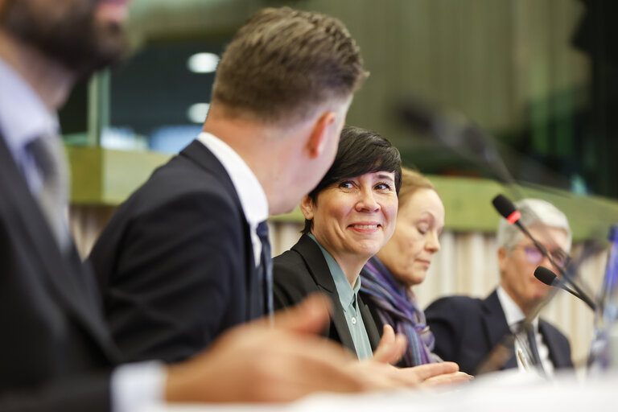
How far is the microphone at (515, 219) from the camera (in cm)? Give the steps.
Edge pixels: (495, 196), (595, 307)
Real span parallel to the image plane ≈ 22.0 cm
Span in pixels = √((595 - 495)² + (307 - 196)²) = 149 px
Focal length ≈ 2310 px
Distance from the camera = focal length × real span / span in pixels = 2310 × 22.0 / 149 = 341.1 cm
